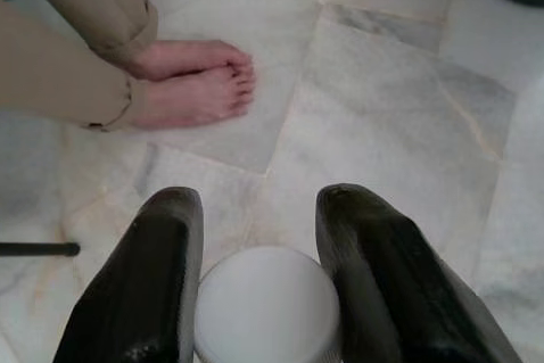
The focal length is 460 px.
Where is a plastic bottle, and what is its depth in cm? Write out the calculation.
Location: (269, 332)
Opposite edges: (198, 357), (341, 338)
Span in the image = √((341 - 198)² + (357 - 338)²) = 144 px
Physical span ≈ 2.4 cm
Depth = focal length · physical span / span in the image = 460 · 2.4 / 144 = 7.7 cm
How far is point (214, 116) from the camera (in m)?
0.754
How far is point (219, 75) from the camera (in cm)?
74.8
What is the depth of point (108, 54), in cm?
69.1
